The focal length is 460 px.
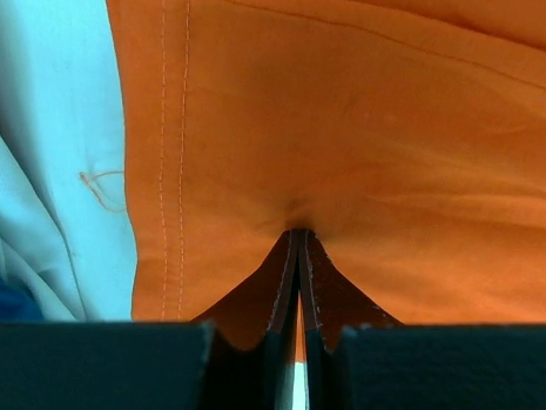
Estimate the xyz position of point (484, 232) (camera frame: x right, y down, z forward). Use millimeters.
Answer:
(62, 8, 132)

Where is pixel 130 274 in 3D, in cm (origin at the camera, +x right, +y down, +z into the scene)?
(-6.0, 2.9, 20.1)

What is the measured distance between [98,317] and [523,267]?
0.612 ft

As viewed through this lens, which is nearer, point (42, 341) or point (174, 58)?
point (42, 341)

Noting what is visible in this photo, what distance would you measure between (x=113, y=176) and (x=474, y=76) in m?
0.129

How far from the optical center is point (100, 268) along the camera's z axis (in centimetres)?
20.6

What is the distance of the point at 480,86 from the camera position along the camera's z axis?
0.109 m

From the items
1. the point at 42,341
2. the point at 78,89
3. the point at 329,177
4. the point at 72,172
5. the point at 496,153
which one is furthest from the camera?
the point at 72,172

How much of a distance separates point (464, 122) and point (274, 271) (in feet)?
0.202

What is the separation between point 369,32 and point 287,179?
5.0 cm

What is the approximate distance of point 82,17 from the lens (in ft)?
0.471

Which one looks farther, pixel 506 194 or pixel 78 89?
pixel 78 89

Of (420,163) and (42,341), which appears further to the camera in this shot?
(420,163)

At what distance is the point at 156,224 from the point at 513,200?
11.3 cm

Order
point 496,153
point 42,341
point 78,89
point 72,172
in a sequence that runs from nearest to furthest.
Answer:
1. point 42,341
2. point 496,153
3. point 78,89
4. point 72,172

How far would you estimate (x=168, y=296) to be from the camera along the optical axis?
17.8 cm

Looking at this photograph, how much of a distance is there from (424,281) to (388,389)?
0.124 m

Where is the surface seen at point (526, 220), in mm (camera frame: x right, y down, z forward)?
(72, 4, 126)

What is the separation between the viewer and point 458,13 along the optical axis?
0.104 metres

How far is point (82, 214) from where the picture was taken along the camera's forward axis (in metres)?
0.192

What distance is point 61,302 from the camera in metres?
0.214

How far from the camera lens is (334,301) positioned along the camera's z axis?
87 mm

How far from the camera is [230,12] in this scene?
117 mm
